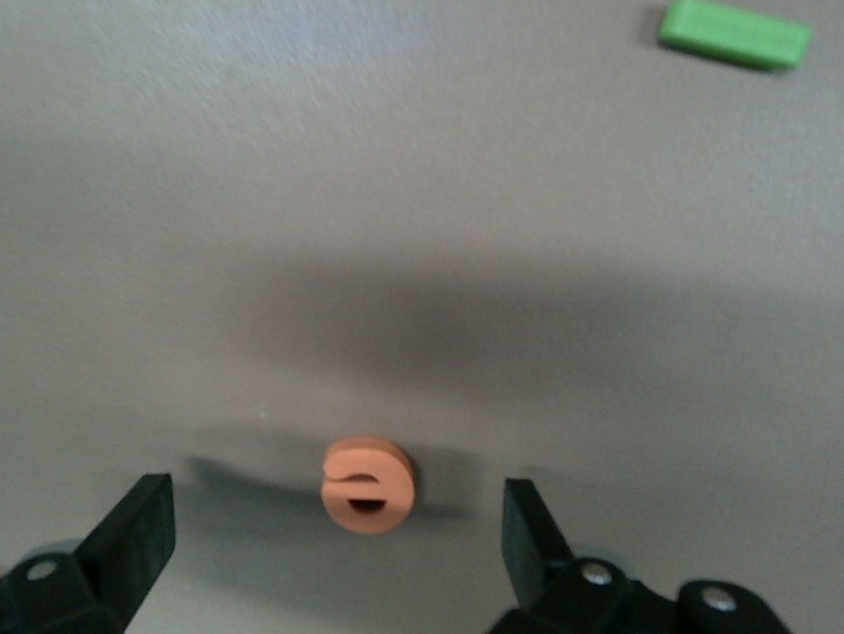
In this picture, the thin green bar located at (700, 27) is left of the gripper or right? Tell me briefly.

To center on the thin green bar located at (700, 27), the arm must translate right.

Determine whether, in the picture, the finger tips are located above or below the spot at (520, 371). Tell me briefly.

In the picture, the finger tips are below the spot at (520, 371).

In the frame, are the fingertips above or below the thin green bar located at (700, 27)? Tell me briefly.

The fingertips appear below the thin green bar located at (700, 27) in the frame.

